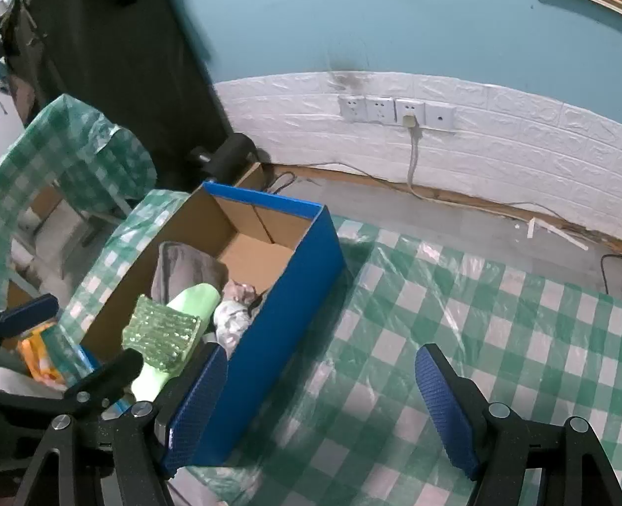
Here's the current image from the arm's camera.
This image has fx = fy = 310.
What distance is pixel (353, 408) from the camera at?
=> About 11.4 in.
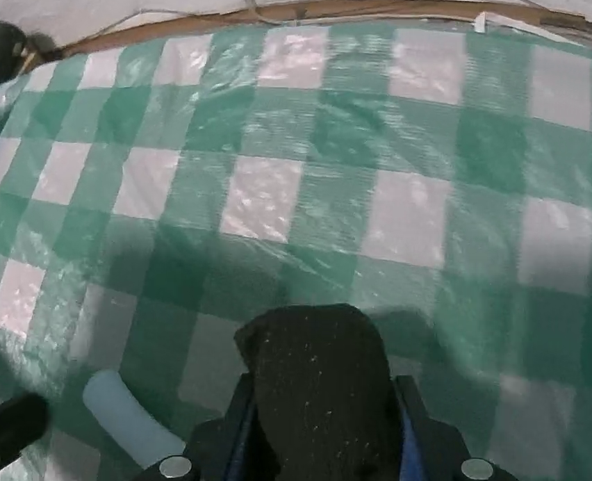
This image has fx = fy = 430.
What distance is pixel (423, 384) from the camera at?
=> About 5.5 in.
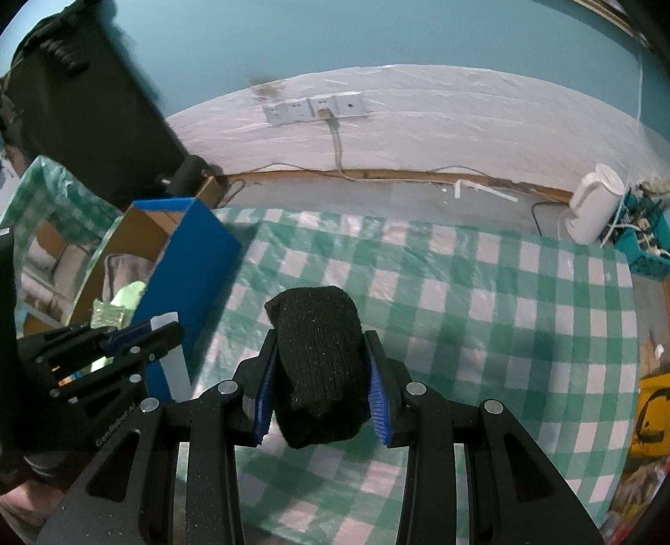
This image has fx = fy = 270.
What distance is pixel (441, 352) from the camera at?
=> About 10.2 in.
